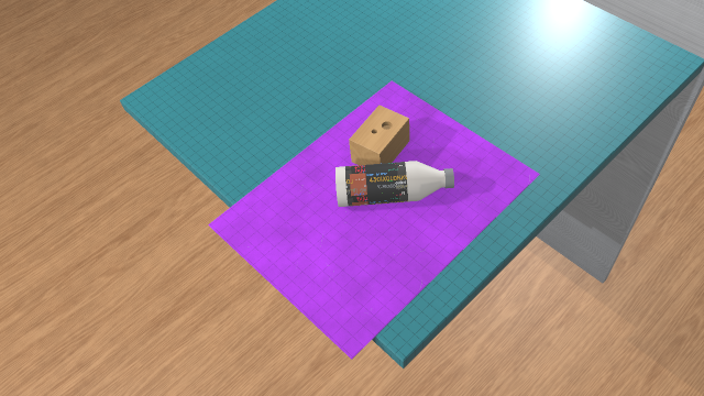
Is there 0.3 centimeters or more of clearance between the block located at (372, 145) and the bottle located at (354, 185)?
yes
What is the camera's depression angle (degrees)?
roughly 54°
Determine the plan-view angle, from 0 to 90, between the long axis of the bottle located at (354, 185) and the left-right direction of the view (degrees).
roughly 2°
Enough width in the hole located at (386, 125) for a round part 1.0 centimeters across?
yes
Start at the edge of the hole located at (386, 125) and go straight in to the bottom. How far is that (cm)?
roughly 0.9 centimeters
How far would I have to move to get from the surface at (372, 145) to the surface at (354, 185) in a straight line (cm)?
roughly 8.0 centimeters
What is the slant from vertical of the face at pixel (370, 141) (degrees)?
roughly 89°
